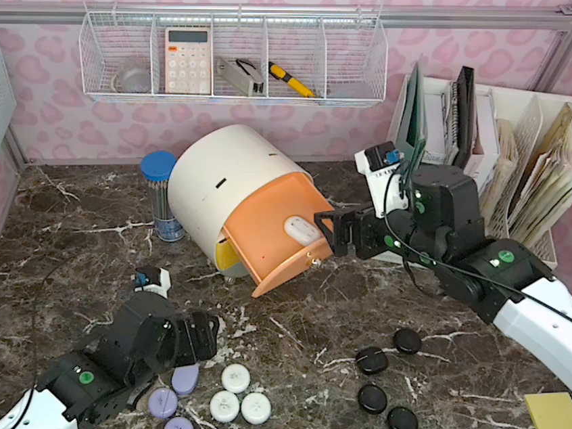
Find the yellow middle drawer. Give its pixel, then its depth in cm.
(226, 256), 88.1 cm
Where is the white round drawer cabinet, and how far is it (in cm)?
(213, 170), 93.1 cm
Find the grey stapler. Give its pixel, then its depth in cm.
(247, 84), 91.2 cm
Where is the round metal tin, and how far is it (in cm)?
(130, 79), 95.9 cm
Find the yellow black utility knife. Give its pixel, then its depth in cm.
(279, 73), 100.4 cm
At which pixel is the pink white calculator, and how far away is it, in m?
(188, 67), 0.973 m
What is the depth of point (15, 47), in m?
1.04
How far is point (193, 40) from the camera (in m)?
0.97
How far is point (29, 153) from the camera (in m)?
1.27
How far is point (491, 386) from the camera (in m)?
0.88
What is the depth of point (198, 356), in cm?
70.3
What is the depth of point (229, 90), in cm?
99.7
